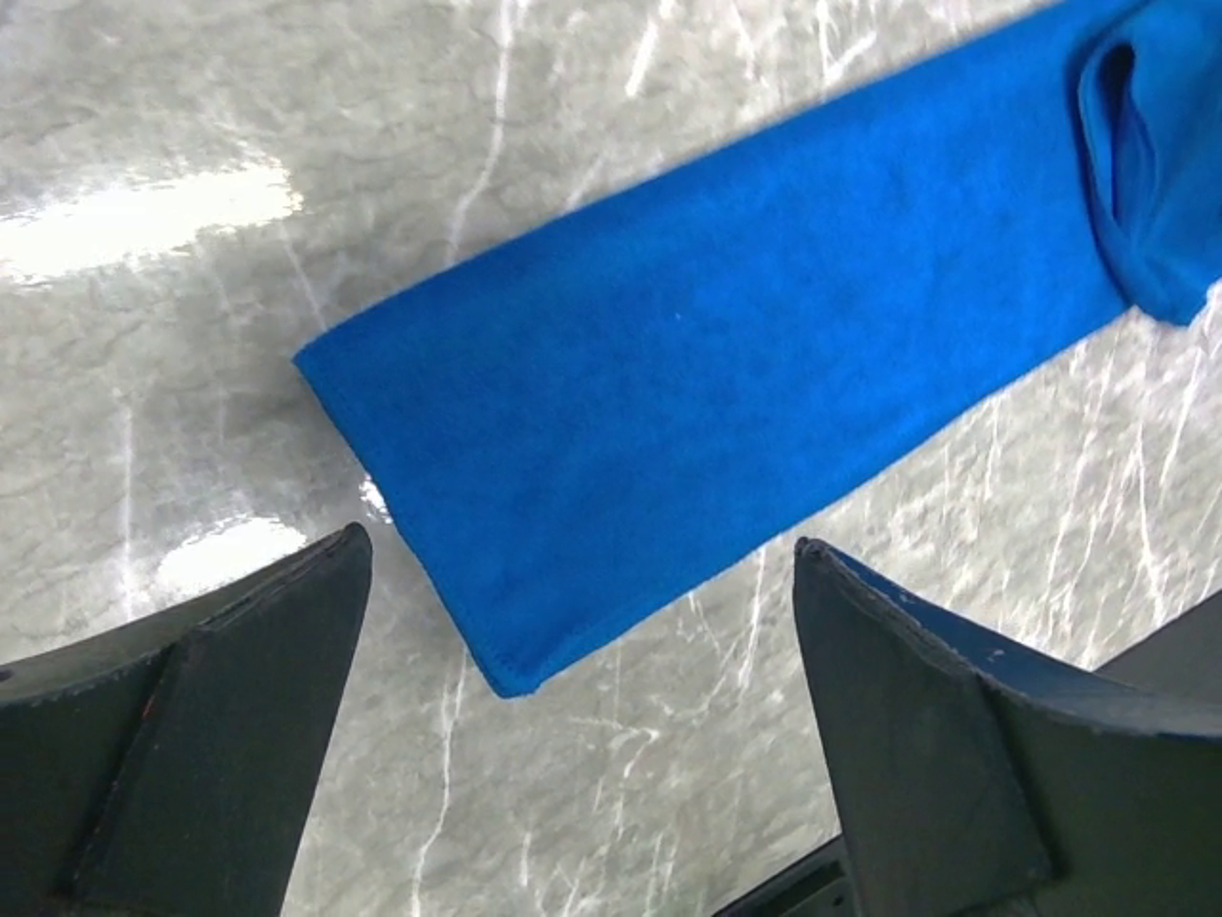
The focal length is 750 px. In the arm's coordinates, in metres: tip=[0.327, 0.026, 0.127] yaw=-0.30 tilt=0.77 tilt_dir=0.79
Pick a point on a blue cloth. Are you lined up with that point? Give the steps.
Blue cloth: at (604, 405)
Where the gripper would land if it went straight down: (456, 449)
Error right in the image ≈ 0.054 m
Error up in the image ≈ 0.011 m
Image right, in the arm's axes = (cos(yaw), sin(yaw)) = (cos(-0.30), sin(-0.30)) = (0.955, -0.296)
Image up, in the arm's axes = (-sin(yaw), cos(yaw)) = (0.296, 0.955)
Move = error right × image right + error up × image up = 0.054 × (0.955, -0.296) + 0.011 × (0.296, 0.955) = (0.055, -0.005) m
Goal = tip + move = (0.327, 0.026) + (0.055, -0.005) = (0.382, 0.021) m
Distance to move = √(0.055² + (-0.005)²) = 0.055 m
Lined up (within 0.02 m)? 0.055 ≥ 0.02, so no
